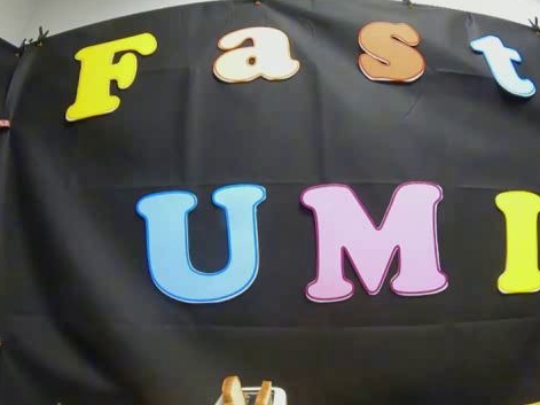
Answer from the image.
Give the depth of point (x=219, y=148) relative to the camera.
94.4 centimetres
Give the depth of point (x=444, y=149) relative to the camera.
93.6 centimetres
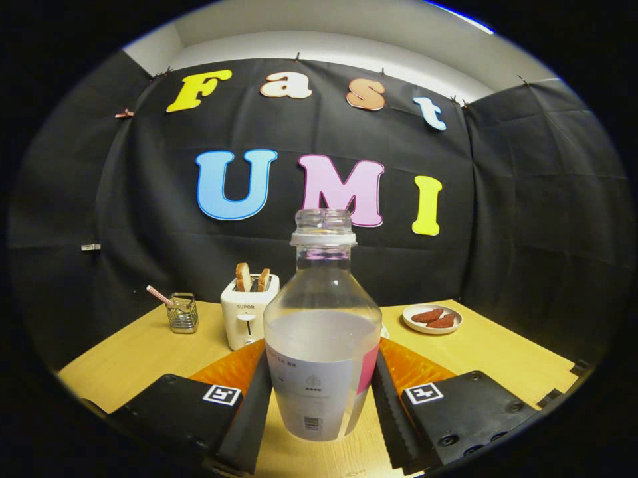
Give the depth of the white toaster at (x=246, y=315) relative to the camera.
39.6 centimetres
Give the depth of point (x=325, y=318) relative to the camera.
8.8 centimetres
